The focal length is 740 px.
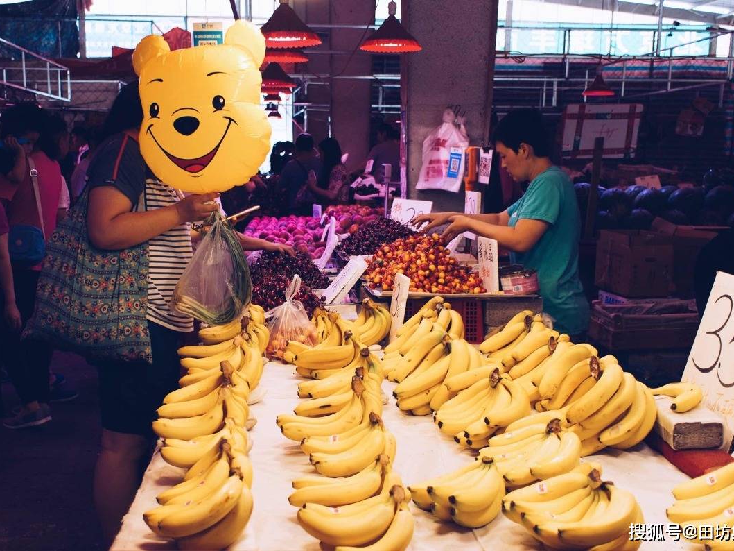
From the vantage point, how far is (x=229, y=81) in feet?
8.30

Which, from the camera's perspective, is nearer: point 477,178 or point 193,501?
point 193,501

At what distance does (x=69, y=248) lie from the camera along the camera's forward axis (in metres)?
2.72

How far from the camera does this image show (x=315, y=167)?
9.45m

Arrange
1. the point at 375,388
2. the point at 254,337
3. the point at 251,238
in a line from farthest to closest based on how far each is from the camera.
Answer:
the point at 251,238, the point at 254,337, the point at 375,388

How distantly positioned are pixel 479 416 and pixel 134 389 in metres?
1.32

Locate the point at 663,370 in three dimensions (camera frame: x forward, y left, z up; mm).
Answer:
(5991, -2407, -768)

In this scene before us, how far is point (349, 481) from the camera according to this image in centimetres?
181

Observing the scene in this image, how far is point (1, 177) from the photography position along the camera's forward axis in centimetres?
519

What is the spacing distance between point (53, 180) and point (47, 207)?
0.20 m

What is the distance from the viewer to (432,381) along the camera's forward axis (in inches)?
103

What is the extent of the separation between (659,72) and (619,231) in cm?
1574

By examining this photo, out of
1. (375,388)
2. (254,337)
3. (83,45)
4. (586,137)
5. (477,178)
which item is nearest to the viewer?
(375,388)

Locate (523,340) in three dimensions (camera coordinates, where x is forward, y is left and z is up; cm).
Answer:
(288, -61, -25)

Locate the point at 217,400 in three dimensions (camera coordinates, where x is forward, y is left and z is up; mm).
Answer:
(2280, 460, -384)

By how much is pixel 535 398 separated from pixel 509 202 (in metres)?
5.32

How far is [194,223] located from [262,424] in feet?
4.48

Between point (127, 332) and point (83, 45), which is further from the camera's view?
point (83, 45)

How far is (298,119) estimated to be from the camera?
24412 millimetres

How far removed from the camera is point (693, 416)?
220cm

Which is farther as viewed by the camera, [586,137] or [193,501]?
[586,137]

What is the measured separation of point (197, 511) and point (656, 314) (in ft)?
17.7

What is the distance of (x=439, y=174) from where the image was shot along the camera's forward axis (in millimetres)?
6198
